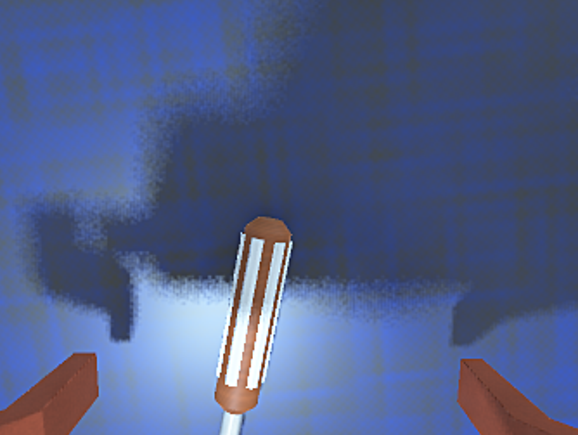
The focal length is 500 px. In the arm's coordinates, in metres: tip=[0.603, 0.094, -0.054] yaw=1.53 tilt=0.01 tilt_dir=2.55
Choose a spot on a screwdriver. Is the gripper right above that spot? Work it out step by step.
Screwdriver: at (246, 345)
Where the gripper would land: (278, 344)
Gap right in the image ≈ -0.009 m
Gap up in the image ≈ 0.005 m
Image right, in the arm's axes = (cos(yaw), sin(yaw)) = (cos(1.53), sin(1.53)) = (0.041, 0.999)
Image up, in the arm's axes = (-sin(yaw), cos(yaw)) = (-0.999, 0.041)
Move = gap right × image right + gap up × image up = -0.009 × (0.041, 0.999) + 0.005 × (-0.999, 0.041) = (-0.005, -0.009) m
Target = tip + move = (0.603, 0.094) + (-0.005, -0.009) = (0.598, 0.085) m
Distance to move = √((-0.005)² + (-0.009)²) = 0.010 m
Lined up (within 0.02 m)? 0.010 < 0.02, so yes
